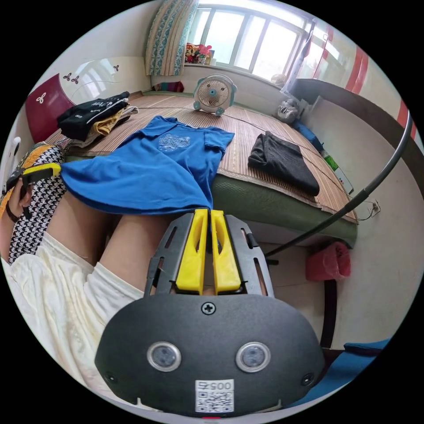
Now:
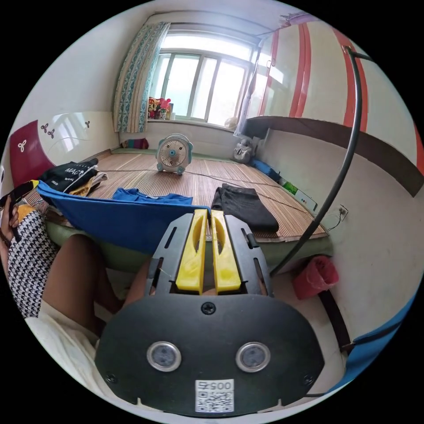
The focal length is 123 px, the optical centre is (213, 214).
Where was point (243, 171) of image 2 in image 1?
[286, 129]
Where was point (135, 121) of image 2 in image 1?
[170, 64]
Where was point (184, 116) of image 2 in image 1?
[226, 64]
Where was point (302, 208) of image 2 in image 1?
[340, 186]
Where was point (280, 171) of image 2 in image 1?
[323, 142]
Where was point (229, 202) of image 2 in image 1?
[273, 150]
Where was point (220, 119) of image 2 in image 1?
[266, 74]
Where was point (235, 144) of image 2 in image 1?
[280, 101]
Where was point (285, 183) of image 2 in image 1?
[326, 157]
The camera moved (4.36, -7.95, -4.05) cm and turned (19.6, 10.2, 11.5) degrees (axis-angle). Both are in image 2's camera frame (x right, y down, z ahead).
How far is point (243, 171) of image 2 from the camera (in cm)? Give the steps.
Match in image 1: (286, 129)
Lens distortion: too large to triangulate
Depth ≈ 133.7 cm
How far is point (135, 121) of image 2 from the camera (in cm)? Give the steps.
Match in image 1: (170, 64)
Lens distortion: too large to triangulate
Depth ≈ 120.6 cm
